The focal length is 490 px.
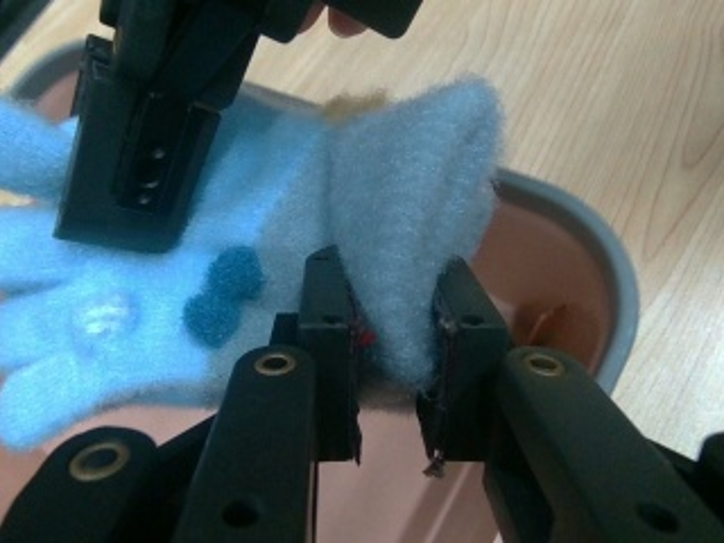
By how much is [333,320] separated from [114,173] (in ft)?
0.186

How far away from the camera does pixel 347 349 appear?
0.243 feet

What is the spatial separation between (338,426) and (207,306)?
3.7cm

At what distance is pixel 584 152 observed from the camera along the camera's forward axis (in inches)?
9.59

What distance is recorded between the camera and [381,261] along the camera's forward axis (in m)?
0.088

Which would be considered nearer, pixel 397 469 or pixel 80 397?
pixel 80 397

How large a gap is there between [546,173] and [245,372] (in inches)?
8.47

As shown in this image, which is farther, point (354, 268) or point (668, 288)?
point (668, 288)

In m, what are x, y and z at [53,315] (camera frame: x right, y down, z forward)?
(-0.064, 0.009, 0.097)

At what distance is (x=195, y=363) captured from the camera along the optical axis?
0.090m

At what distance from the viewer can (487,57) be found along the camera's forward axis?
277 millimetres

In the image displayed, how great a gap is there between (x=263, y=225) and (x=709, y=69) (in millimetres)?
253

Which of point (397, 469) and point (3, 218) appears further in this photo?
point (397, 469)

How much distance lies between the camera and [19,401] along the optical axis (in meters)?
0.089

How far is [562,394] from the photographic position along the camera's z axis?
2.62 inches

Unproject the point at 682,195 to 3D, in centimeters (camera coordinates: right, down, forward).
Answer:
(14.2, -3.4, 22.6)

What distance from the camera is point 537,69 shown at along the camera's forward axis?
10.51 inches

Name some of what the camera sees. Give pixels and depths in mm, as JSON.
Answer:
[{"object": "blue glove", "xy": [195, 281], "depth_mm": 98}, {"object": "pink bin", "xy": [580, 243], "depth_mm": 145}]
